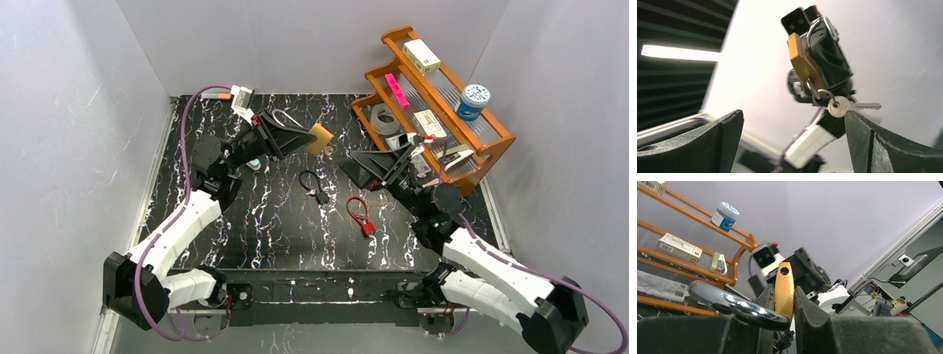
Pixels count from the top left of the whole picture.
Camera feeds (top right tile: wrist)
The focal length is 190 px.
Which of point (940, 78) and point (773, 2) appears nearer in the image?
point (940, 78)

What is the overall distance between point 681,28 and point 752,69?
1.598 metres

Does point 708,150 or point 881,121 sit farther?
point 881,121

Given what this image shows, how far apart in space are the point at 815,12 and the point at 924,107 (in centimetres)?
61.3

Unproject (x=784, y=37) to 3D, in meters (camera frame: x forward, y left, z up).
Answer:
(0.825, 0.022, 0.208)

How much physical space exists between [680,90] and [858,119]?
9.253 ft

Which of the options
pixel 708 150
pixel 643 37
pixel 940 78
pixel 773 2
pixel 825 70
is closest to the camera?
pixel 708 150

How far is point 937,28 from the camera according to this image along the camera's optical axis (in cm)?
64.4

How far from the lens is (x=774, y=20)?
0.833 metres

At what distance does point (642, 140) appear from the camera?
62.9cm

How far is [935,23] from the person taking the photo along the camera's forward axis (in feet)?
2.119

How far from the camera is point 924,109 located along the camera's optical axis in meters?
0.679

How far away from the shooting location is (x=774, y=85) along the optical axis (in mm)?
860

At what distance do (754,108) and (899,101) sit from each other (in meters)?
0.610

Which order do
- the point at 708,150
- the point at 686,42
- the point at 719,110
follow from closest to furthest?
the point at 708,150 → the point at 719,110 → the point at 686,42

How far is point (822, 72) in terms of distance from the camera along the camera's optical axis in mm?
222

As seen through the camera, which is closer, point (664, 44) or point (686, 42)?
point (664, 44)

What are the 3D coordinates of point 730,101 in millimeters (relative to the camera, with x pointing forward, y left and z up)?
(942, 282, -73)

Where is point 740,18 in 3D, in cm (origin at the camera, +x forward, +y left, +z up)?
(88.5, 22.0, 30.0)

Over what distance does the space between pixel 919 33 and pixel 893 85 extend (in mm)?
205

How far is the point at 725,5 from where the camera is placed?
2.453 metres

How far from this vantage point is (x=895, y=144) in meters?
0.074

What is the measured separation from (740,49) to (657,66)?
1.678 meters
